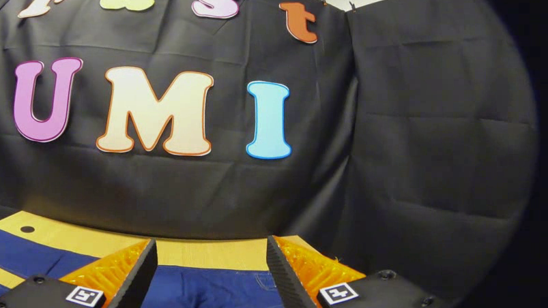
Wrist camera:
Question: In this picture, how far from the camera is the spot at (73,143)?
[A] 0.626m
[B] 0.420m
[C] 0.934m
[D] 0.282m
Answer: [B] 0.420m

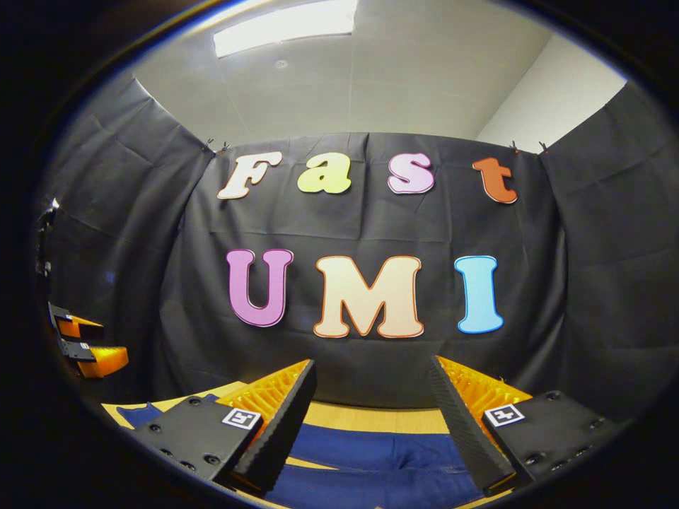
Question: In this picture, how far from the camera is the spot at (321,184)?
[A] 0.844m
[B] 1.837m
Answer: [A] 0.844m

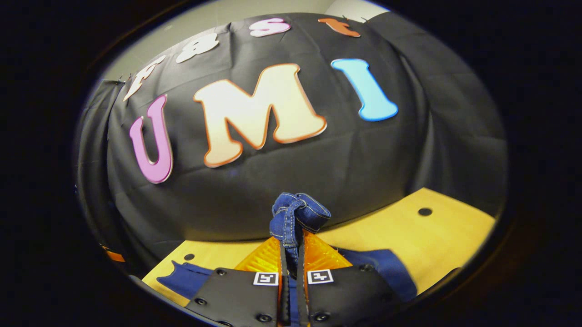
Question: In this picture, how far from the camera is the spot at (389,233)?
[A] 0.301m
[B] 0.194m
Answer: [A] 0.301m

